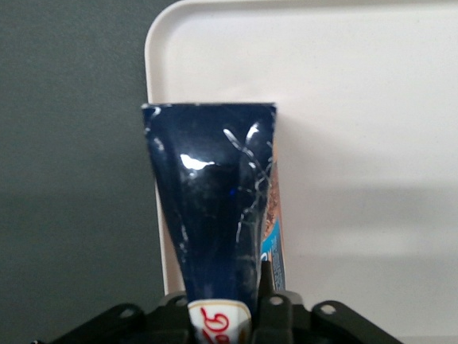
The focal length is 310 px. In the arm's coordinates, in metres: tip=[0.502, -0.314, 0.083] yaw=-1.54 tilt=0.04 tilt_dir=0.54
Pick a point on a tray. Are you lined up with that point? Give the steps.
Tray: at (381, 138)
Going straight down, the gripper lands at: (240, 234)
Gap right in the picture ≈ 0.098 m
Gap up in the picture ≈ 0.068 m
Picture right, in the arm's axes = (cos(yaw), sin(yaw)) = (cos(-1.54), sin(-1.54)) = (0.031, -1.000)
Picture up, in the arm's axes = (-sin(yaw), cos(yaw)) = (1.000, 0.031)
Move = gap right · picture right + gap up · picture up = 0.098 · (0.031, -1.000) + 0.068 · (1.000, 0.031) = (0.071, -0.096) m
Goal = tip + move = (0.502, -0.314) + (0.071, -0.096) = (0.573, -0.410) m
Distance to move = √(0.071² + (-0.096)²) = 0.119 m
Lined up (within 0.02 m)? 0.119 ≥ 0.02, so no
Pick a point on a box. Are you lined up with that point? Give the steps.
Box: at (277, 259)
Going straight down, the gripper lands at: (240, 234)
Gap right in the picture ≈ 0.024 m
Gap up in the picture ≈ 0.003 m
Picture right, in the arm's axes = (cos(yaw), sin(yaw)) = (cos(-1.54), sin(-1.54)) = (0.031, -1.000)
Picture up, in the arm's axes = (-sin(yaw), cos(yaw)) = (1.000, 0.031)
Move = gap right · picture right + gap up · picture up = 0.024 · (0.031, -1.000) + 0.003 · (1.000, 0.031) = (0.004, -0.024) m
Goal = tip + move = (0.502, -0.314) + (0.004, -0.024) = (0.506, -0.338) m
Distance to move = √(0.004² + (-0.024)²) = 0.024 m
Lined up (within 0.02 m)? 0.024 ≥ 0.02, so no
